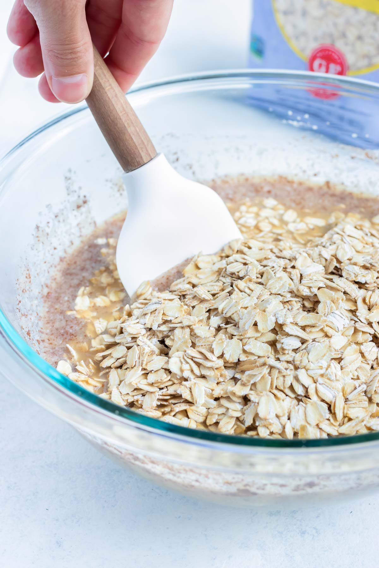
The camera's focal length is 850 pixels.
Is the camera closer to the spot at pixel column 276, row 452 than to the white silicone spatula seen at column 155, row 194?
Yes.
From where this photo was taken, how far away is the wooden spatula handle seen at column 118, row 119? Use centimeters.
37.9
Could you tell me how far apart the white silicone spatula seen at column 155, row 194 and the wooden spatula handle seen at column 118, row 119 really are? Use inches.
1.5
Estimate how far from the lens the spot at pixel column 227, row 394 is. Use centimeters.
32.8
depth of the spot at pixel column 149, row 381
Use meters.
0.335
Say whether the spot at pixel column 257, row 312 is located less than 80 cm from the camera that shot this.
Yes.
